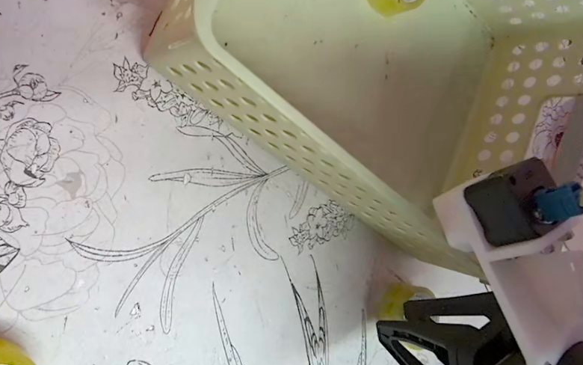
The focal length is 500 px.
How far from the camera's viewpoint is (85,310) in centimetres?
24.7

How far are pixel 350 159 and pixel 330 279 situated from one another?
122 mm

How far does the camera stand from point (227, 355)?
30.4 cm

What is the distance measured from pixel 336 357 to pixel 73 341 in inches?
7.30

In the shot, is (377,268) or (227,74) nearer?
(227,74)

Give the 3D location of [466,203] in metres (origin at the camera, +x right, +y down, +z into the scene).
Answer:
(0.081, 0.009, 0.271)

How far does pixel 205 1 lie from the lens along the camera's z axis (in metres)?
0.199

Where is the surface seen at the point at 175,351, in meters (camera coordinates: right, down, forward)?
(-0.067, 0.090, 0.281)

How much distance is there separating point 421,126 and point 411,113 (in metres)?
0.013

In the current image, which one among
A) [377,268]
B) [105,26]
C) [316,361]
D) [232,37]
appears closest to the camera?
[105,26]

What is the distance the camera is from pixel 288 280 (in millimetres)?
333

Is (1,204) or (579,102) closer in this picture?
(1,204)

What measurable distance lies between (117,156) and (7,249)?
71mm

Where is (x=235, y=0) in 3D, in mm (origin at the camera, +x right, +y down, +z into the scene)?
(-36, -103, 301)

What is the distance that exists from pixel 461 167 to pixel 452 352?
0.175m

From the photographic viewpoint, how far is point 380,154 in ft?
1.256

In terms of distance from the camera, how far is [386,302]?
1.273 feet

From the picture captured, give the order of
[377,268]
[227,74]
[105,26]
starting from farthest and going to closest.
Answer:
[377,268], [105,26], [227,74]

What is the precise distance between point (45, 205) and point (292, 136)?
0.419ft

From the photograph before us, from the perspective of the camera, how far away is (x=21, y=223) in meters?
0.225

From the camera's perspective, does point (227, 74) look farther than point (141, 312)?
No

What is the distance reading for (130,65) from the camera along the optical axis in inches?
10.24

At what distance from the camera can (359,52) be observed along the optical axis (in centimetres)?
36.8
